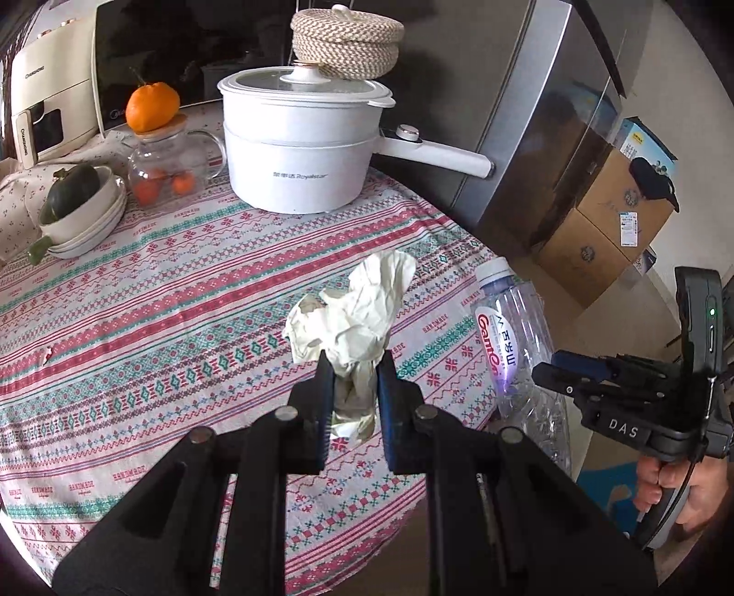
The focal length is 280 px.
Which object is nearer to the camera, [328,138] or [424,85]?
[328,138]

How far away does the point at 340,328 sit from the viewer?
0.107 m

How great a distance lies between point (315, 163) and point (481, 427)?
0.343 m

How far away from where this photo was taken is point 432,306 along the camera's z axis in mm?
325

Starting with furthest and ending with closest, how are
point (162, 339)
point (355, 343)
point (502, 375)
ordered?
point (162, 339) → point (502, 375) → point (355, 343)

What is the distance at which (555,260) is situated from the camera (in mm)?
921

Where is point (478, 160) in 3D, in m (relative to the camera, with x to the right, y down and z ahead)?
(0.206, -0.213, 0.404)

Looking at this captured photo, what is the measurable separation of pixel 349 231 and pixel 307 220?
62 millimetres

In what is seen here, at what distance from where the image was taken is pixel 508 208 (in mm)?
544

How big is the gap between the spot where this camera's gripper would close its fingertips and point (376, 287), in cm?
4.4

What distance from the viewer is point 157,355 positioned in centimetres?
22.4

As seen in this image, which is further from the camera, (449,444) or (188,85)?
(188,85)

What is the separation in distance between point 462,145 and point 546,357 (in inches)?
17.42

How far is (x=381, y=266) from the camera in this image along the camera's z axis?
0.108 metres

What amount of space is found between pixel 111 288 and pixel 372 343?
0.339 meters

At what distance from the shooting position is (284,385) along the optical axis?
0.787 feet

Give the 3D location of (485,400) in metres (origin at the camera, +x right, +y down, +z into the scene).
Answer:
(0.136, 0.117, 0.257)

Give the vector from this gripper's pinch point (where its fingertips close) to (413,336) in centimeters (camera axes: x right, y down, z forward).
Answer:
(6.3, 1.6, 16.5)

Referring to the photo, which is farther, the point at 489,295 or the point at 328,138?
the point at 328,138

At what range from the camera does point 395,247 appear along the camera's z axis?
0.377 m

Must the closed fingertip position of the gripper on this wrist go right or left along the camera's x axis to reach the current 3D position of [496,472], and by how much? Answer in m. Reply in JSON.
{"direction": "right", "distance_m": 0.039}

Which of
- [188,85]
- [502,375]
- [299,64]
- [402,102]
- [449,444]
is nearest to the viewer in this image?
[449,444]

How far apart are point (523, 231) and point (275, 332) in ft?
2.648

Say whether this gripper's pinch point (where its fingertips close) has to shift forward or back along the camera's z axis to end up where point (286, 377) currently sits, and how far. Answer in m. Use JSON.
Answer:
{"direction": "forward", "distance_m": 0.115}

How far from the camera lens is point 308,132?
272 mm

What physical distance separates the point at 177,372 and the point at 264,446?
0.217 meters

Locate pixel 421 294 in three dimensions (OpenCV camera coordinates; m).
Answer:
(0.080, 0.007, 0.333)
